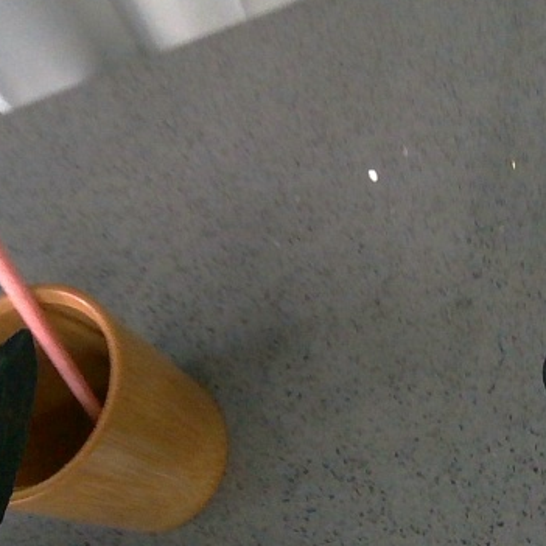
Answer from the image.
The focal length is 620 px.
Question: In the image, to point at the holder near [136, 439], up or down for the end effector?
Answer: down

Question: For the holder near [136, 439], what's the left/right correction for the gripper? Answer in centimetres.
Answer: left 4.2

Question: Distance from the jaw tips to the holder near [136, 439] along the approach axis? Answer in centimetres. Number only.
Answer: 7.9

